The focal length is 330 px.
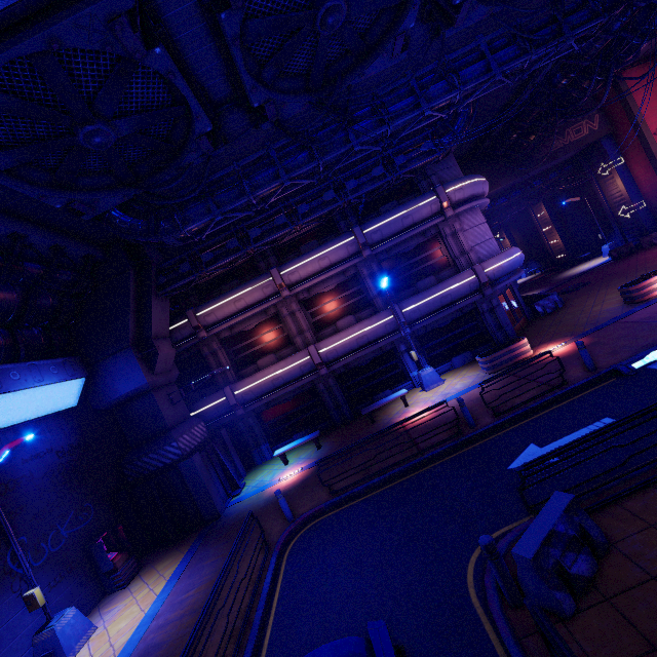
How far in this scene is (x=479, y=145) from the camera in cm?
2469

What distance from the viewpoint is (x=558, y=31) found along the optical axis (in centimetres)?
1048

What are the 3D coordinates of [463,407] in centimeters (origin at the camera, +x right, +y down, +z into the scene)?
(448, 261, 1090)

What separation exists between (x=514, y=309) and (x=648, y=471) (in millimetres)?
14925

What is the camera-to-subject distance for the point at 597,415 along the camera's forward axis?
884 centimetres

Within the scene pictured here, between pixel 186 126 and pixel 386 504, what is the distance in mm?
12073

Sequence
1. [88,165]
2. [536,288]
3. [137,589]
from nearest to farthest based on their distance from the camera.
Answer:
[88,165], [137,589], [536,288]

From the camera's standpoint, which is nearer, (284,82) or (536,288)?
(284,82)

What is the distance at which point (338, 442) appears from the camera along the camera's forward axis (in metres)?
15.7

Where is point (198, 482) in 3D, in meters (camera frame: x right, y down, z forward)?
(-5.46, 6.50, 13.82)

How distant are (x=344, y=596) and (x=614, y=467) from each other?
19.3 feet

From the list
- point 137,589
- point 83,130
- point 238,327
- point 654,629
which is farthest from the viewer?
point 238,327

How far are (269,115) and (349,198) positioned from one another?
6.12 m

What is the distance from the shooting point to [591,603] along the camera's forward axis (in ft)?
15.1

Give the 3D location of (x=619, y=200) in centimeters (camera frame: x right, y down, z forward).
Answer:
(2402, -1055, 2711)

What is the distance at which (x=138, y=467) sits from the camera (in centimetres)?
1442

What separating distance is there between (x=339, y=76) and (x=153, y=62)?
18.0ft

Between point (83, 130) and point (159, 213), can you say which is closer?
point (83, 130)

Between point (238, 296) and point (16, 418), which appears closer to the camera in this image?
point (16, 418)

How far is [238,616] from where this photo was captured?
7.62m

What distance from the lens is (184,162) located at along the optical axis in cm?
989

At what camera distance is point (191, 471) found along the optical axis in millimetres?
13828

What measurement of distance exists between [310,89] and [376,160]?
6.07m
